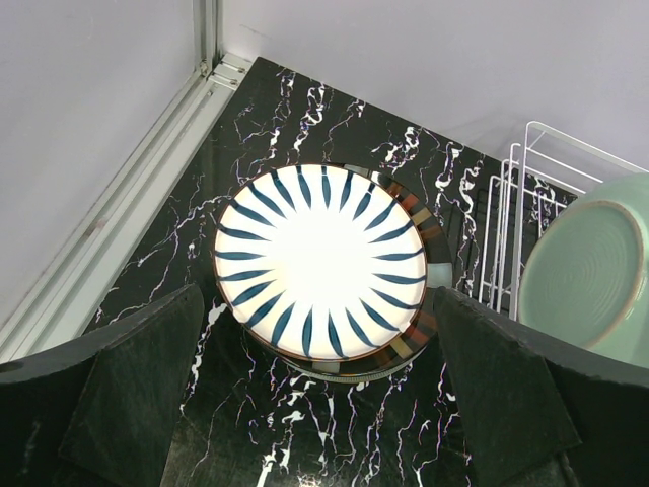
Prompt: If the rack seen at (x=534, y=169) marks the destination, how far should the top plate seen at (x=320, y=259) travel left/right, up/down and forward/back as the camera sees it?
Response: Right 345 mm / up 137 mm / forward 262 mm.

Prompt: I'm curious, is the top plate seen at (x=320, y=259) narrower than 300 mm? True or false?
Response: True.

